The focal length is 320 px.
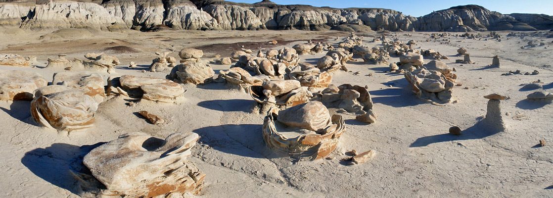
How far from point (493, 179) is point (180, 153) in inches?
133

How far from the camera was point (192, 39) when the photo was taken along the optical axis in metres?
23.2

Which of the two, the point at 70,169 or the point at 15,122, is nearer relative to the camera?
the point at 70,169

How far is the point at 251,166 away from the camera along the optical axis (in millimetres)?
4012

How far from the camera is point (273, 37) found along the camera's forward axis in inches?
1078

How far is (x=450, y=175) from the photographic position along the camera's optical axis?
12.2 ft

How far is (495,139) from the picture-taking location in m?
4.58

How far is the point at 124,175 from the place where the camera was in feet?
9.00

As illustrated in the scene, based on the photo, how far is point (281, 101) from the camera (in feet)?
19.6

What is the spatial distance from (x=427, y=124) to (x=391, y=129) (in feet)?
2.35

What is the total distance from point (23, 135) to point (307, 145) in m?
3.42

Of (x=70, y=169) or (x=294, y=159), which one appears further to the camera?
(x=294, y=159)

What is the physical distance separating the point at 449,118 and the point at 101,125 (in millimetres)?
5720

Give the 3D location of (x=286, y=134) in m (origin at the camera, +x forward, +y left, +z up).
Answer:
(4.45, -0.14, -0.49)

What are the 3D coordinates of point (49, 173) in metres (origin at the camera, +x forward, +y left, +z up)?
(3.03, 2.14, -0.69)

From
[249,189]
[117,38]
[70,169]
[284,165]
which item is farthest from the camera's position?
[117,38]

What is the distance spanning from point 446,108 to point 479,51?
13.2 m

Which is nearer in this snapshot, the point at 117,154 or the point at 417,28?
the point at 117,154

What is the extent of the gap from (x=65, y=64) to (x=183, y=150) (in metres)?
7.52

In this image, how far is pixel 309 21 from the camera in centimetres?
4419

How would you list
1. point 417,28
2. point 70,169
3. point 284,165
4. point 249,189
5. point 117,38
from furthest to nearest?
point 417,28, point 117,38, point 284,165, point 249,189, point 70,169

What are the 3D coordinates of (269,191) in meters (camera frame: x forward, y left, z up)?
(3.41, 0.07, -0.98)

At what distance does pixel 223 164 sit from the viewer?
407 cm
